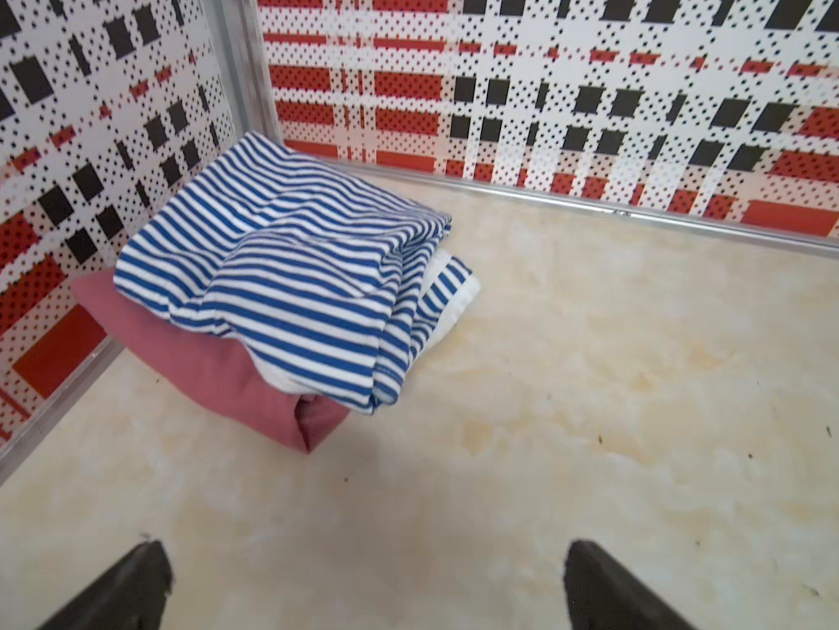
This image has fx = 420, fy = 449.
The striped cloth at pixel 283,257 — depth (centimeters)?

About 24.1 cm from the camera.

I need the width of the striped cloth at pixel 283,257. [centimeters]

That'd be about 19.6 cm.

